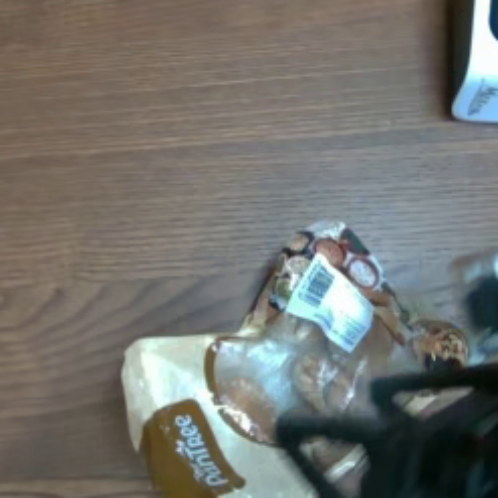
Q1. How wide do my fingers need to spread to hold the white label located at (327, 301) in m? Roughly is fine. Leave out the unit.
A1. 0.03

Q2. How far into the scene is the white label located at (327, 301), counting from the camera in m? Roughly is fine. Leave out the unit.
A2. 0.38

